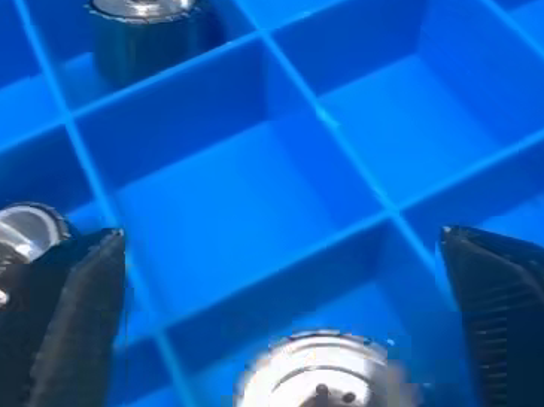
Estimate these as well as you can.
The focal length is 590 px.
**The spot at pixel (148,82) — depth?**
That's 0.133 m.

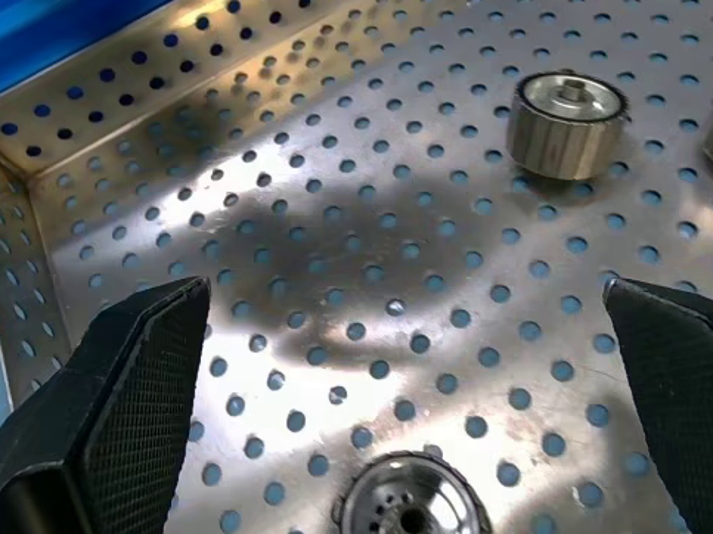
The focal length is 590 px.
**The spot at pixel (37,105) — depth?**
That's 0.222 m.

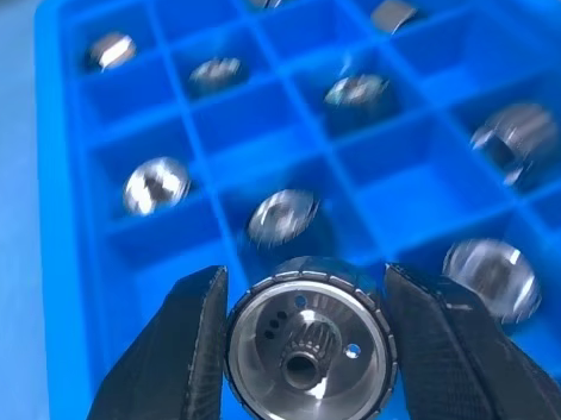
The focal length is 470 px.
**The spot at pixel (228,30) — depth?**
That's 0.252 m.

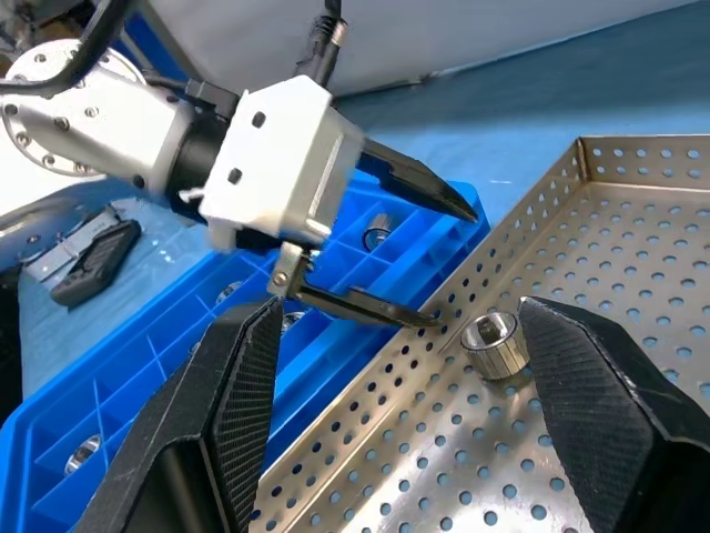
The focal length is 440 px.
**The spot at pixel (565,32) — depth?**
That's 0.533 m.

